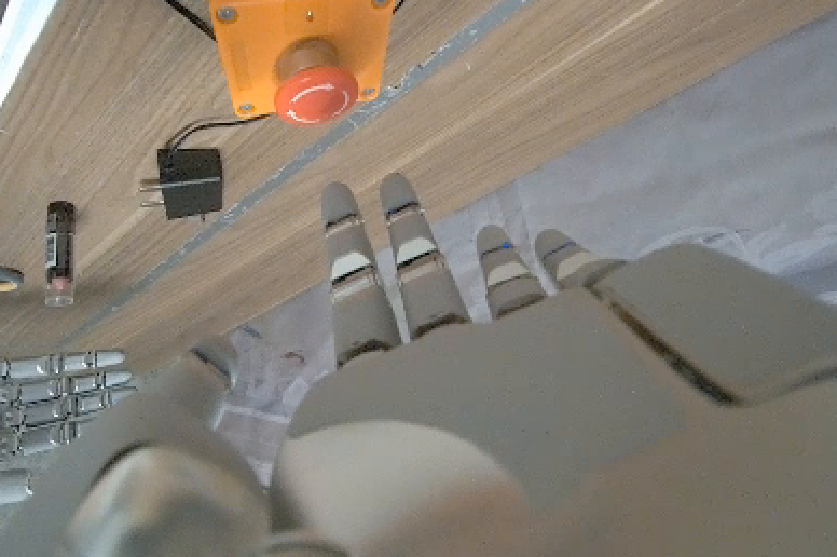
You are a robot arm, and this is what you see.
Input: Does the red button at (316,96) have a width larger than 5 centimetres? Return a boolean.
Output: False
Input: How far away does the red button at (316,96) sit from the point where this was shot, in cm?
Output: 21.2 centimetres.
